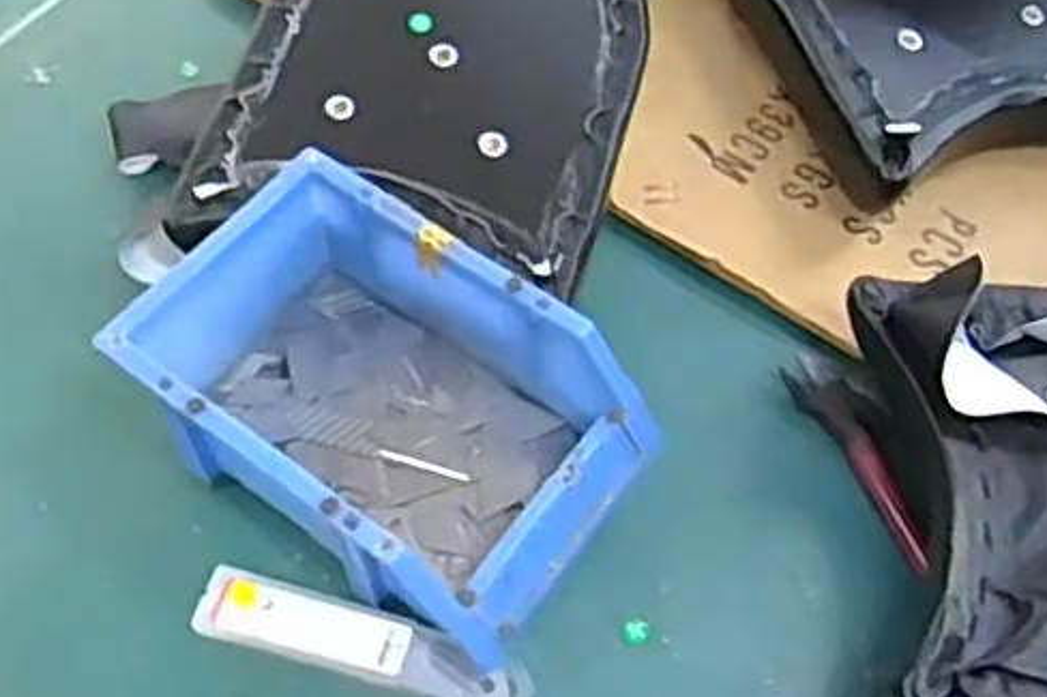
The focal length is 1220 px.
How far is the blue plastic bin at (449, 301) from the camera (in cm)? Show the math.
Endpoints: (187, 257), (587, 542)
Actual size: about 19.3 cm
Size in pixels = sqrt((587 - 187)^2 + (542 - 257)^2) = 491 px
Distance = focal length * actual size / size in pixels = 1220 * 19.3 / 491 = 48.0 cm
